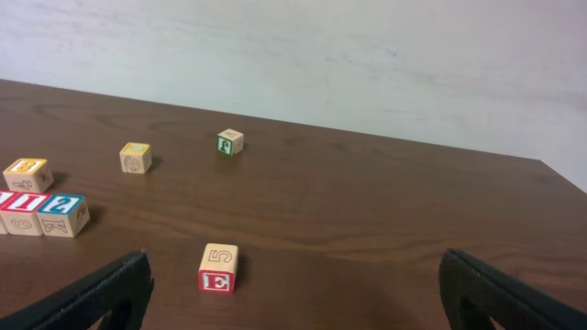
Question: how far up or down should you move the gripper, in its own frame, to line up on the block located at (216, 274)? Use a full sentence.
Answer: The TCP, moving up or down in the tool frame to center on the block located at (216, 274), needs to go 0.121 metres down.

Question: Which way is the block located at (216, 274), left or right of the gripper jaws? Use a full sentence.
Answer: Horizontally, the block located at (216, 274) is offset from the gripper to the left.

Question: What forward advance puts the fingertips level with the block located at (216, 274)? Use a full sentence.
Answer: Depth-wise, along the approach, the block located at (216, 274) lies in front of the fingers by 0.120 metres.

